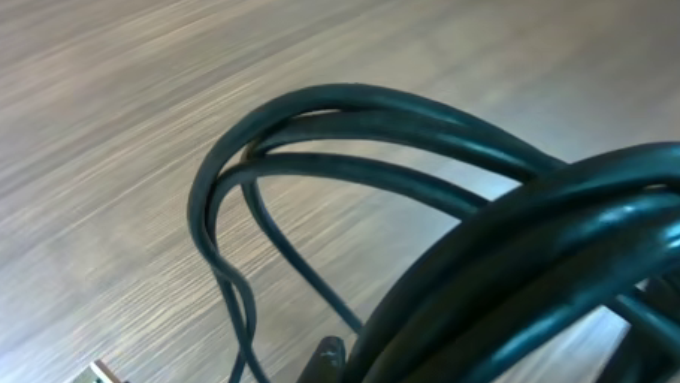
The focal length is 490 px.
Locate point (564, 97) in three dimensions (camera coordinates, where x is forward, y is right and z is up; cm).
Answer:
(48.8, 23.1, 9.6)

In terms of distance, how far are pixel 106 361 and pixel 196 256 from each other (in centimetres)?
8.7

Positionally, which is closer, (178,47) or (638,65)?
(178,47)

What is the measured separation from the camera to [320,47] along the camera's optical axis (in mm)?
452

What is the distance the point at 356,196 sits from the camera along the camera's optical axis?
39.9cm

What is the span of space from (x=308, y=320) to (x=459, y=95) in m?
0.256

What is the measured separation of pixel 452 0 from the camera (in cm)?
51.0

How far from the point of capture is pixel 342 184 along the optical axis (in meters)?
0.401

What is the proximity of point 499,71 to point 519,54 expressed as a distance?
0.036m

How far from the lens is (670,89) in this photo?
0.526 metres

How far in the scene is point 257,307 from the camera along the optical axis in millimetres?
351

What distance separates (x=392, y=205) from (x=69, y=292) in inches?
9.56

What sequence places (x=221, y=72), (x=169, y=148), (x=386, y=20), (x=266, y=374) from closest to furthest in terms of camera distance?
(x=266, y=374) → (x=169, y=148) → (x=221, y=72) → (x=386, y=20)

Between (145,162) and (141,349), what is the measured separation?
5.43 inches

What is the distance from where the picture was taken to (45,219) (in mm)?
347

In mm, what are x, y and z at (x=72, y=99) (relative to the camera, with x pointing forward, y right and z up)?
(386, -209, 72)

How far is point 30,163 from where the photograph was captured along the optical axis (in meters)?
0.361

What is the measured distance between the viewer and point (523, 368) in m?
0.371

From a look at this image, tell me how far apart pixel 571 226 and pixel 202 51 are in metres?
0.409

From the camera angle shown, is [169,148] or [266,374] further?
[169,148]

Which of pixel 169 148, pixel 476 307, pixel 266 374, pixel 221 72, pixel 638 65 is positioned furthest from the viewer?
pixel 638 65

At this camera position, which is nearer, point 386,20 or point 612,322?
point 612,322

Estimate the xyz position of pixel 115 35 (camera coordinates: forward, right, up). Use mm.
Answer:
(416, -189, 132)
